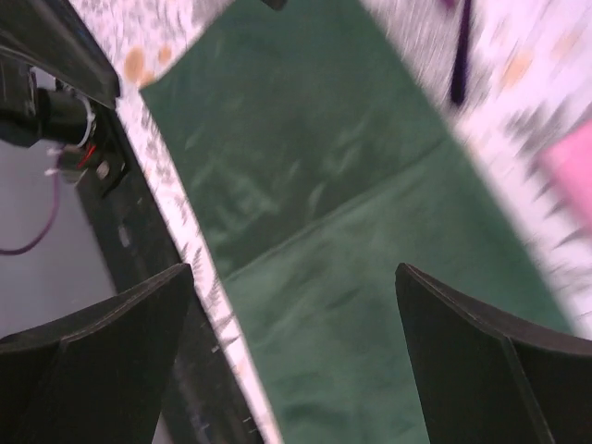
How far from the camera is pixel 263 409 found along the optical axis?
1.066 feet

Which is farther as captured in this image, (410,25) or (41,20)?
(410,25)

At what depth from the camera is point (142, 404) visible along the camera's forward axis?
0.340ft

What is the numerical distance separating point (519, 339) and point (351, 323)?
213mm

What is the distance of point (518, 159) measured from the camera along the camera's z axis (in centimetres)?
22.5

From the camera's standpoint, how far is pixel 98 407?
0.264 ft

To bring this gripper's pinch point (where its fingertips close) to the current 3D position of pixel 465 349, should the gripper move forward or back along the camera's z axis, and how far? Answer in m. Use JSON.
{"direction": "back", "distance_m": 0.060}

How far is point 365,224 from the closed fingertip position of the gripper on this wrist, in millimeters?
139

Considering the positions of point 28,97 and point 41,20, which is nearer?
point 41,20

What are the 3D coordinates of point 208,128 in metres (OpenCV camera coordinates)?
(-0.088, -0.098, 0.363)

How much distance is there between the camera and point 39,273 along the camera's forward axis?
0.552m

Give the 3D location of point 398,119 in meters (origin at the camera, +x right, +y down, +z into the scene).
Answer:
(0.074, -0.077, 0.264)

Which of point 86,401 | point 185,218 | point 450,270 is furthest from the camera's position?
point 185,218

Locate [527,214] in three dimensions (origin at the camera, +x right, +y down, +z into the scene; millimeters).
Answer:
(143, -7, 222)

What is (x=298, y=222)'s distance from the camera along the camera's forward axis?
1.004 feet

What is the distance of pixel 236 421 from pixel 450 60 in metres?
0.353

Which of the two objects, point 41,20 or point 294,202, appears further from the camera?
point 294,202

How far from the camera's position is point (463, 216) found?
24.0cm

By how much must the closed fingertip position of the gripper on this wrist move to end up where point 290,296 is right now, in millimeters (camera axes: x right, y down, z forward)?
(-3, 41, 160)

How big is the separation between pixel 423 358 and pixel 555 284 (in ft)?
0.487

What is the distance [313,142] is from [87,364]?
251 millimetres

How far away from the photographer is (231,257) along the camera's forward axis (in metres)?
0.342

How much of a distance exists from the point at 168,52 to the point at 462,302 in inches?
16.17

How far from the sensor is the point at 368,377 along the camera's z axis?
27.3 cm

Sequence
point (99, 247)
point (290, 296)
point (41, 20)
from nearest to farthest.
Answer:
point (41, 20) < point (290, 296) < point (99, 247)

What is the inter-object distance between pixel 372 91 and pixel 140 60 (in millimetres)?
299

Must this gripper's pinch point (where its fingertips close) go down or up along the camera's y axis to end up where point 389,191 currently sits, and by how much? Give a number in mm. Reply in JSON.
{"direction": "up", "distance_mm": 45}
